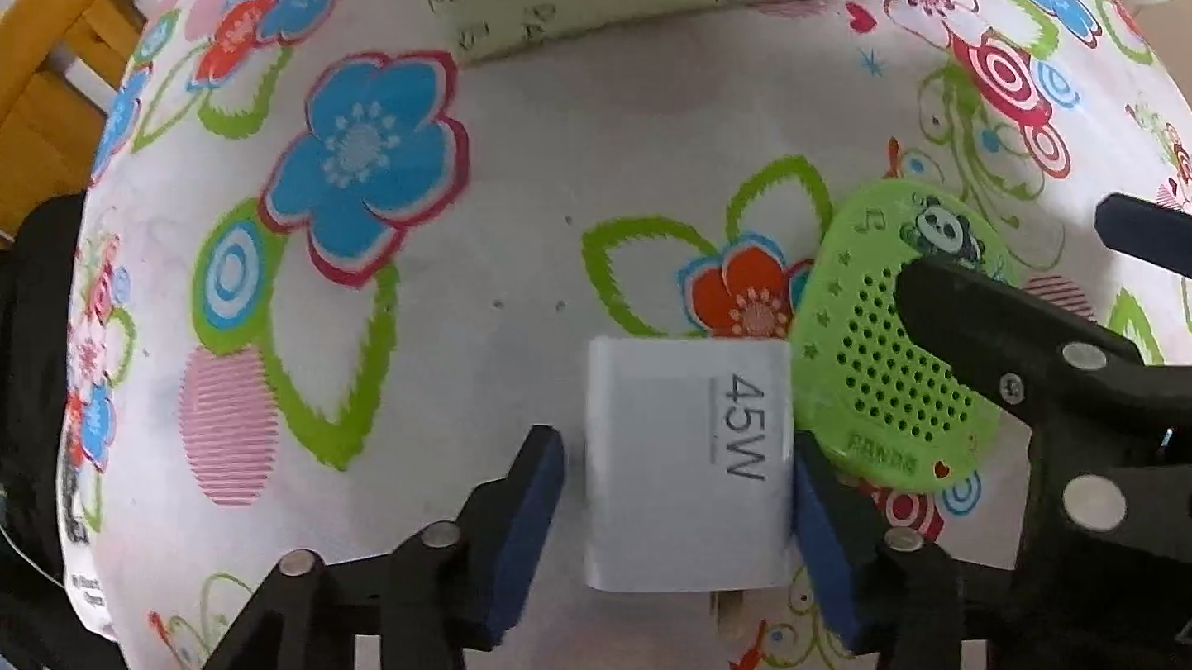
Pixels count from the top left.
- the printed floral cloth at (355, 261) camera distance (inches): 5.3
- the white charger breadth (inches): 1.7
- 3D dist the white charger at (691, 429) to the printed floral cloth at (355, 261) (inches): 4.4
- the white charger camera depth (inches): 4.1
